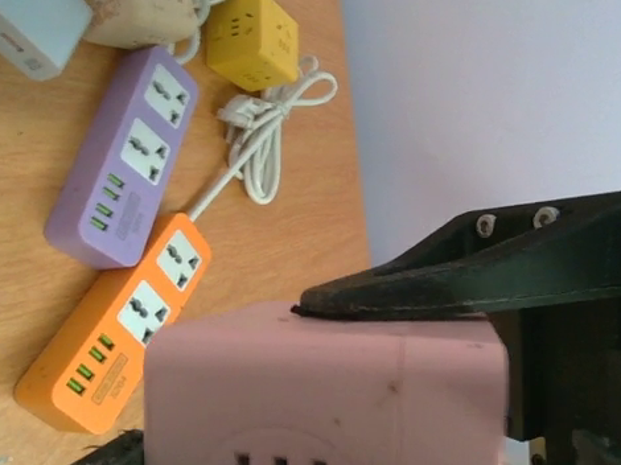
### Suppose this picture is shown in a mirrored, selfie-style preview. Does the yellow cube socket appear on the left or right side of the white cube adapter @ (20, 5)?
Left.

### Consider two statements: the white cube adapter is to the right of the yellow cube socket, and the white cube adapter is to the left of the yellow cube socket. Which statement fails, the first claim or the second claim?
The first claim.

